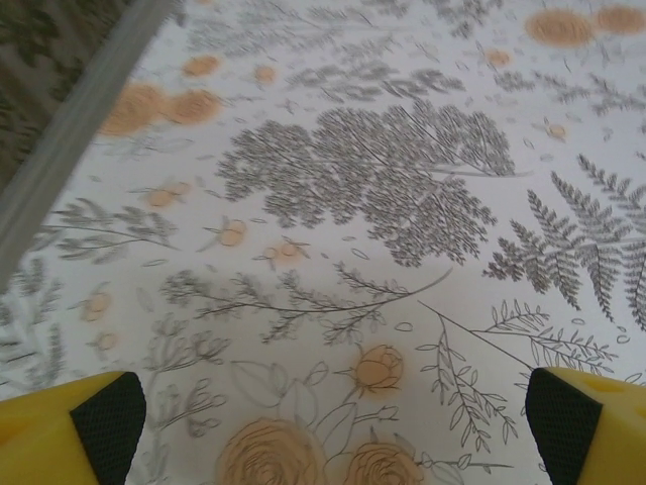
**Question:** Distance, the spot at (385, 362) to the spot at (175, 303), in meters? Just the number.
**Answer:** 0.097

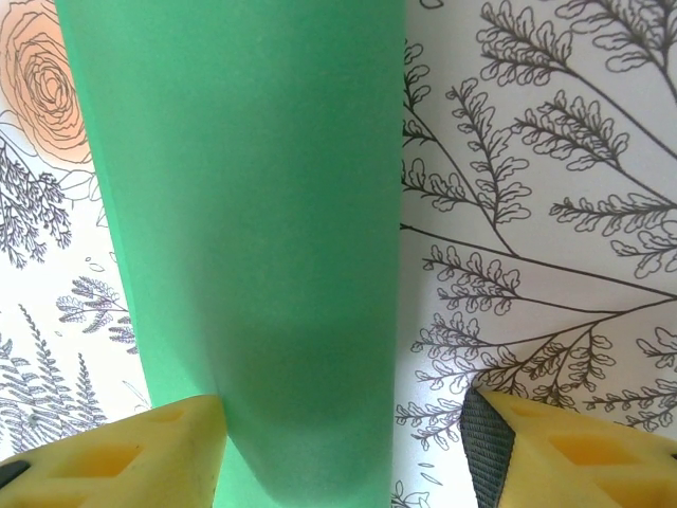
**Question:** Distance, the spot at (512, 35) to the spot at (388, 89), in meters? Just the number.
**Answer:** 0.021

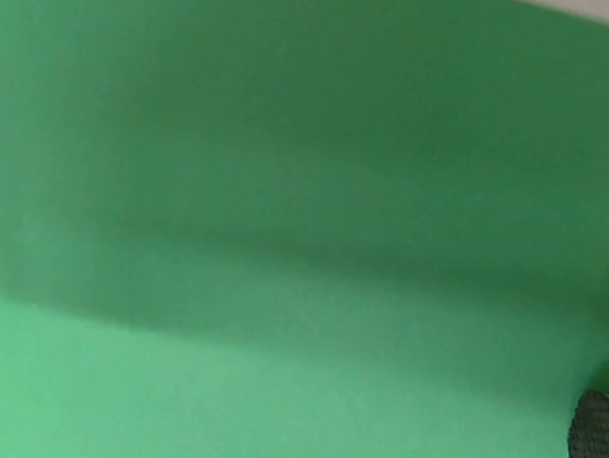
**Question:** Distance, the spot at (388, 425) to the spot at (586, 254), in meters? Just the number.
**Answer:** 0.043

